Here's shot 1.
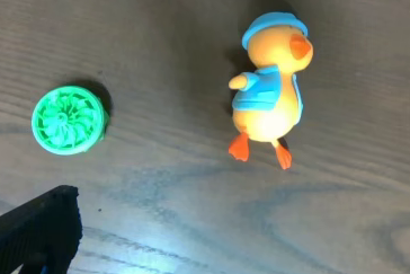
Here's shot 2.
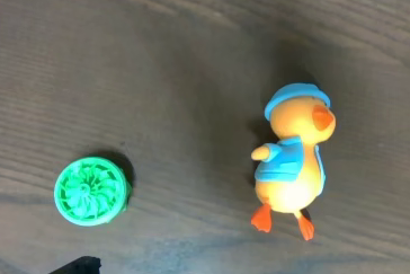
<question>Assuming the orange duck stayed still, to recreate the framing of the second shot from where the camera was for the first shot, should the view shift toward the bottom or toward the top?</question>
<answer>toward the top</answer>
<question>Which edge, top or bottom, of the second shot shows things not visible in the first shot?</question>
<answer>top</answer>
